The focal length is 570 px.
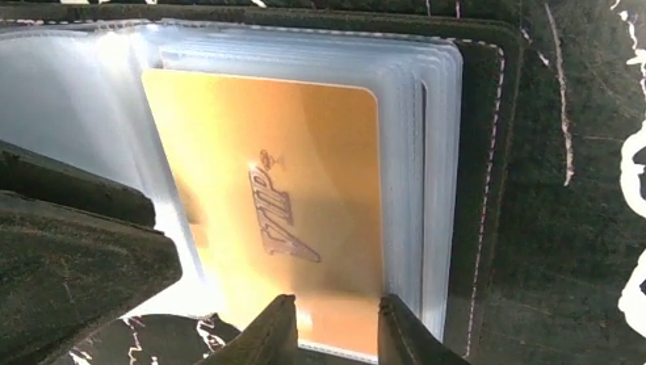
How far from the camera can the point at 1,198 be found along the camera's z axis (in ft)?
0.35

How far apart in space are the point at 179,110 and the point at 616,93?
0.09 metres

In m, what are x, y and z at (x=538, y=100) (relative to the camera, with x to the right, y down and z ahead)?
(0.046, -0.017, 0.120)

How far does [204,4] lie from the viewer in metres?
0.13

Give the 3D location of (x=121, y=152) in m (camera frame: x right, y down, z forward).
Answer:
(-0.053, -0.007, 0.151)

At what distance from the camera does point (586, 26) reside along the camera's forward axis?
0.11m

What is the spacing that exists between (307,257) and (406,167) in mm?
40

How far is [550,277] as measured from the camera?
14.5 centimetres

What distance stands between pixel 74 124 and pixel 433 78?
0.315 ft

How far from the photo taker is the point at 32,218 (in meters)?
0.11

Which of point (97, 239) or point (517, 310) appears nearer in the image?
point (97, 239)

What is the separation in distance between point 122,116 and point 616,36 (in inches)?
4.43

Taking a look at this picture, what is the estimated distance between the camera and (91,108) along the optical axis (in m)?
0.15

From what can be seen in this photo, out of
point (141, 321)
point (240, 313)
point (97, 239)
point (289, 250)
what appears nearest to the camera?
point (97, 239)

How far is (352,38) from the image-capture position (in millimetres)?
120

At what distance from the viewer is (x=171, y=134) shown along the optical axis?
0.14 m

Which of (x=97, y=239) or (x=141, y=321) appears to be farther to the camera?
(x=141, y=321)

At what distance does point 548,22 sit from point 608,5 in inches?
0.43

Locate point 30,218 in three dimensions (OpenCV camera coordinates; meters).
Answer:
(-0.055, 0.007, 0.108)

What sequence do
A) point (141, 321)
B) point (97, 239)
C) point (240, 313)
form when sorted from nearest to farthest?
point (97, 239), point (240, 313), point (141, 321)

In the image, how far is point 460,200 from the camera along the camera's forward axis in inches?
5.46

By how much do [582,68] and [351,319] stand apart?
85mm

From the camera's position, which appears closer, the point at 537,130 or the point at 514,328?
the point at 537,130
